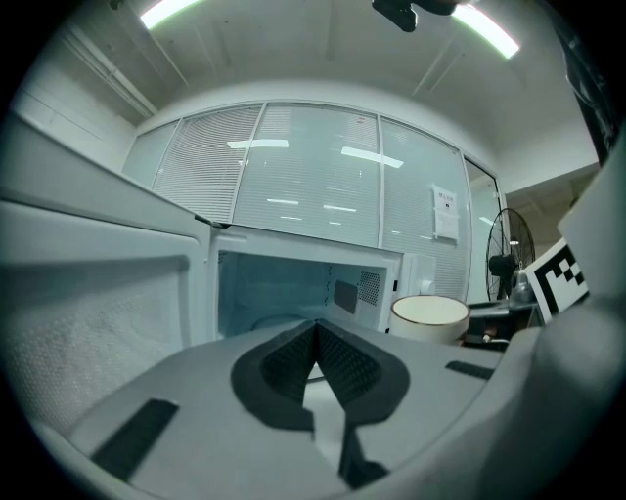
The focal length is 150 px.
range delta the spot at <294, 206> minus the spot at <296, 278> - 21.1 inches
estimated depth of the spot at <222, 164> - 39.8 inches
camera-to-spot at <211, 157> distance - 39.9 inches
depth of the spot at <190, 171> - 39.5 inches
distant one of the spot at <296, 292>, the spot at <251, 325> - the spot at <296, 292>
